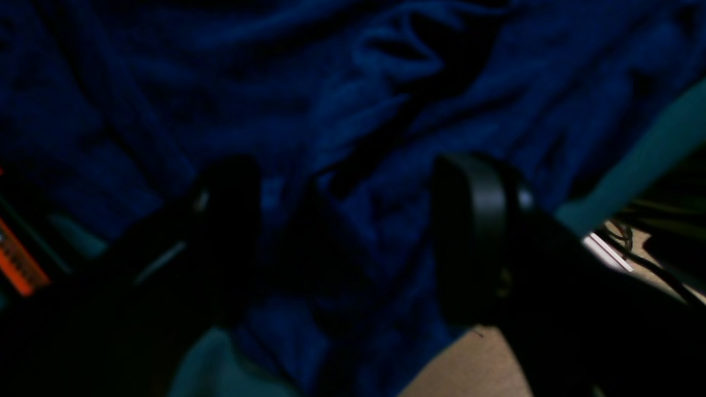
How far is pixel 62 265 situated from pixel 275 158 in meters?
0.111

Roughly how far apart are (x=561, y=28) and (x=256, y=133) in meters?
0.128

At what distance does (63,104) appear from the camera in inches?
6.96

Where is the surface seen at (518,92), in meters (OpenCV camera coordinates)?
(0.066, -0.042, 0.160)

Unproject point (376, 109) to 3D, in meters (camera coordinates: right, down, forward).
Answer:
(0.009, -0.034, 0.155)

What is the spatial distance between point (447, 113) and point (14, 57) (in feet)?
0.608

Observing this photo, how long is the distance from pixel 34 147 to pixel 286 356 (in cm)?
14.5

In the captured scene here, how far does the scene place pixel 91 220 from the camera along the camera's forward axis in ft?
0.612

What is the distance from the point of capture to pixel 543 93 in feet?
0.517

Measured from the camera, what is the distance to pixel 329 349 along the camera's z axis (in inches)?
7.05

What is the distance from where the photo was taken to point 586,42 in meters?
0.153

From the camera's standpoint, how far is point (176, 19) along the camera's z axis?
0.163m

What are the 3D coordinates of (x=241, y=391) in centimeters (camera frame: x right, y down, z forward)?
(-5.5, 9.6, 19.3)

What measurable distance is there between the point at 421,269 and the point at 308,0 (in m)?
0.116

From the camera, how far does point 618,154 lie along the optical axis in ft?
0.504

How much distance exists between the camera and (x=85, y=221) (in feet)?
0.613

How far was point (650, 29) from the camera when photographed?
151mm

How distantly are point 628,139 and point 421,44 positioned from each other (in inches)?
3.43
